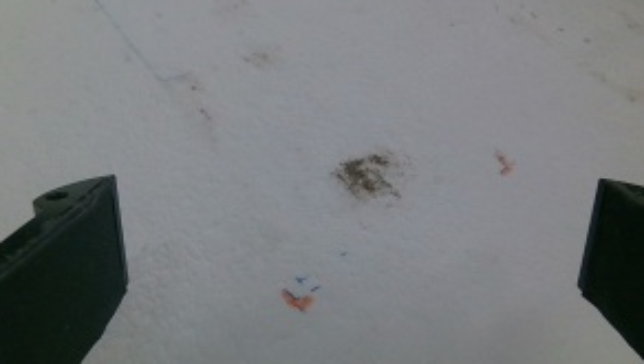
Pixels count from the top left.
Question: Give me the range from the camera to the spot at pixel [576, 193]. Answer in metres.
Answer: 0.181 m

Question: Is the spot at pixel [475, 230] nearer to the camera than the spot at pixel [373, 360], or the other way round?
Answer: The spot at pixel [373, 360]

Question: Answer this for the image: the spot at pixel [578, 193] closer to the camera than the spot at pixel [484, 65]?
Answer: Yes

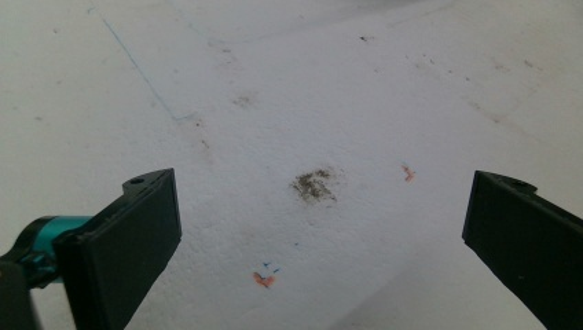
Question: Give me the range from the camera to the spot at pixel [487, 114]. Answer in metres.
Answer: 0.209 m

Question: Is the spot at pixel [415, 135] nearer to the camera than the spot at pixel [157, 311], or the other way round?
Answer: The spot at pixel [157, 311]

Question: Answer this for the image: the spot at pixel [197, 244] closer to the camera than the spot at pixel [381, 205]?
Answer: Yes

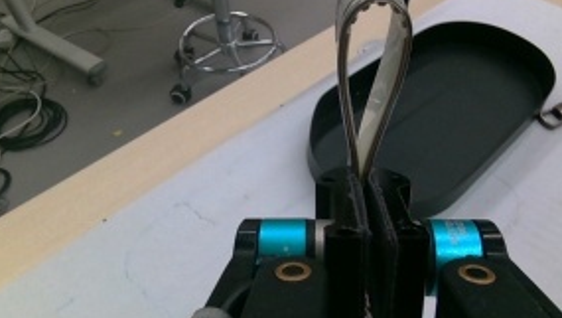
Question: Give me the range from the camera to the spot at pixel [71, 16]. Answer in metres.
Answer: 1.745 m

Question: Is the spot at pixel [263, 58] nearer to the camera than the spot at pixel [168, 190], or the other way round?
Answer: The spot at pixel [168, 190]

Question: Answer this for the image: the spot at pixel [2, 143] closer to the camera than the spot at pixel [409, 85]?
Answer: No

